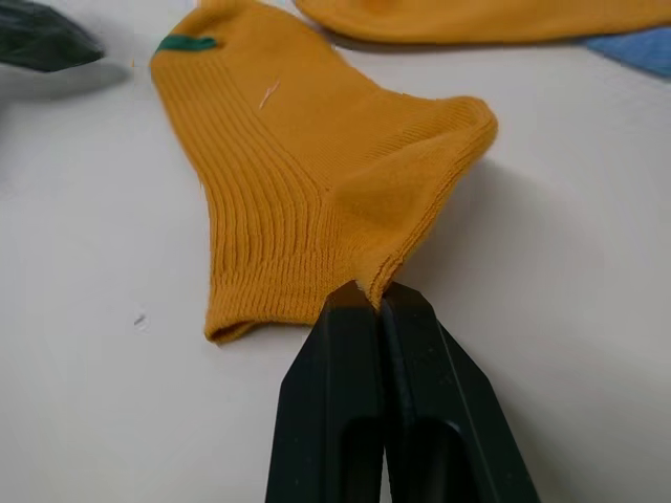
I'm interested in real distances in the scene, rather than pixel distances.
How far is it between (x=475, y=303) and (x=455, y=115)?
0.170 feet

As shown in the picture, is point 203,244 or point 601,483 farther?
point 203,244

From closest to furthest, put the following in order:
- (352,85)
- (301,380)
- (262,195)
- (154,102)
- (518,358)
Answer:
(301,380), (518,358), (262,195), (352,85), (154,102)

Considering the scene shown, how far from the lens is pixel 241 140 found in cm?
15.7

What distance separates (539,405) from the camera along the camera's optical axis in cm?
9.0

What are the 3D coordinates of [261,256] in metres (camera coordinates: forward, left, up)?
(0.121, 0.021, -0.002)

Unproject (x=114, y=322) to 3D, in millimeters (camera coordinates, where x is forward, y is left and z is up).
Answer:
(125, 67, -22)

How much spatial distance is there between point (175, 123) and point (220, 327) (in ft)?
0.347

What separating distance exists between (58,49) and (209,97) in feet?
0.271

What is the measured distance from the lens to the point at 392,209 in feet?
0.342

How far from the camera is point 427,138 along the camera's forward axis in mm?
120

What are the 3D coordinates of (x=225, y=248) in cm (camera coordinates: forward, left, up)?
(12.5, 3.3, 0.0)

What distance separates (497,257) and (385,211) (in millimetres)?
32

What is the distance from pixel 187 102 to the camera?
182mm

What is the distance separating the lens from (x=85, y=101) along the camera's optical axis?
21.0 centimetres

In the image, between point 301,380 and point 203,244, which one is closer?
point 301,380

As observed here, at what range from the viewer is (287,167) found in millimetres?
141

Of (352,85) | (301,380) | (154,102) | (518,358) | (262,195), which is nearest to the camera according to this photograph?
(301,380)

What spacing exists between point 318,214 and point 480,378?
0.074 metres

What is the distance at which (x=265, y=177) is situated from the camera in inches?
5.53

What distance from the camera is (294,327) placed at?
0.109m

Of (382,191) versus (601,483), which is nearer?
(601,483)

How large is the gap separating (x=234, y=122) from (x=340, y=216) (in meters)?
0.076
